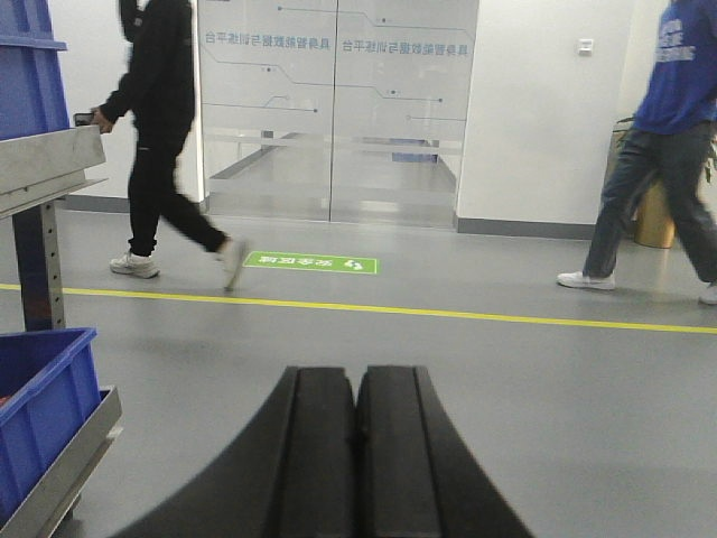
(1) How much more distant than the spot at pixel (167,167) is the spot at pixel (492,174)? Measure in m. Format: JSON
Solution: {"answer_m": 1.58}
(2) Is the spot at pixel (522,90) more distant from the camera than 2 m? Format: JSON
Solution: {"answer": true}
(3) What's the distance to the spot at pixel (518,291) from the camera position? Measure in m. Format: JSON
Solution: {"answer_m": 2.82}
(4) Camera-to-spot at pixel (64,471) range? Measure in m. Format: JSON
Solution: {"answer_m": 0.99}
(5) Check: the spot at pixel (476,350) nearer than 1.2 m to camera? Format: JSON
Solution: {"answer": false}
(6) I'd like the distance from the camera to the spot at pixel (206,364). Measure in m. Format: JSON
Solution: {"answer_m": 1.97}
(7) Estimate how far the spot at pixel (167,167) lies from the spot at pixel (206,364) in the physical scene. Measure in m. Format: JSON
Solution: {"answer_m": 0.83}
